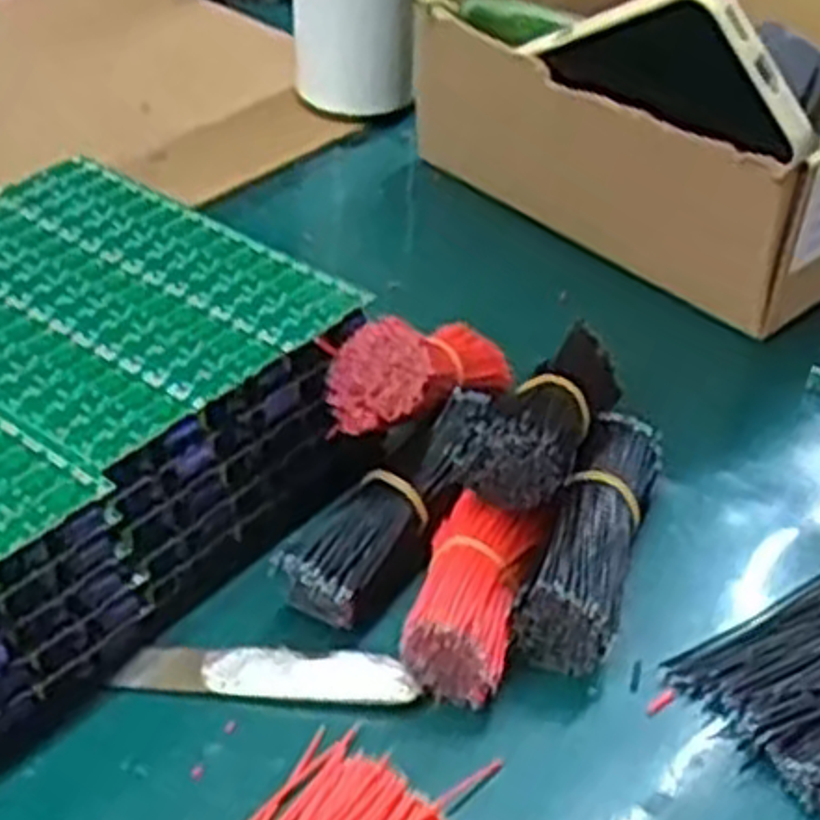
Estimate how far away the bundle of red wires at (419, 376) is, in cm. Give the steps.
Edges: (329, 410), (501, 350)
Physical size ≈ 6.6 cm
Apparent size = √((501 − 329)² + (410 − 350)²) = 182 px
Focal length ≈ 1270 px
Distance from the camera = focal length × physical size ÷ apparent size = 1270 × 6.6 ÷ 182 = 46.1 cm
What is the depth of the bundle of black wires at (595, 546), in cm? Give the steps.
Edges: (634, 417), (548, 675)
Physical size ≈ 9.2 cm
Apparent size = √((634 − 548)² + (675 − 417)²) = 272 px
Distance from the camera = focal length × physical size ÷ apparent size = 1270 × 9.2 ÷ 272 = 43.0 cm
